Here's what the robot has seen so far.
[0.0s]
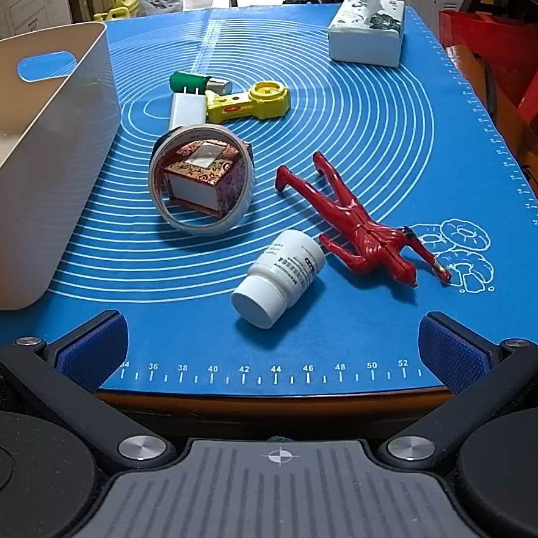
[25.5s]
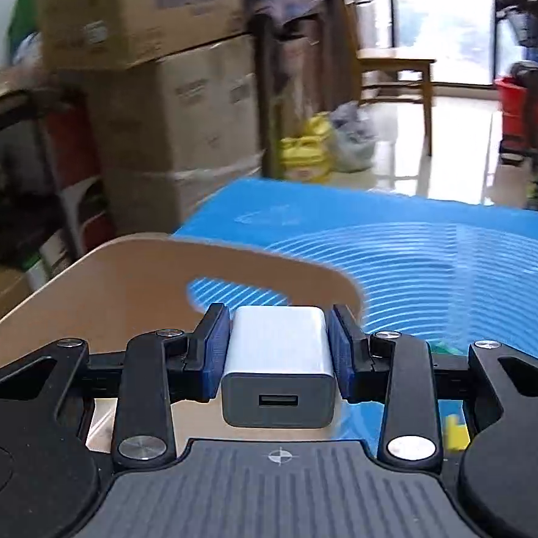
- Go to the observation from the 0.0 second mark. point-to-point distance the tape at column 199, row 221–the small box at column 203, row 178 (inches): 1.5
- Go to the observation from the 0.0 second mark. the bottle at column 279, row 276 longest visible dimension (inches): 2.7
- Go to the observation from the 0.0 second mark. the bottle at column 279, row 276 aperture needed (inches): 1.4
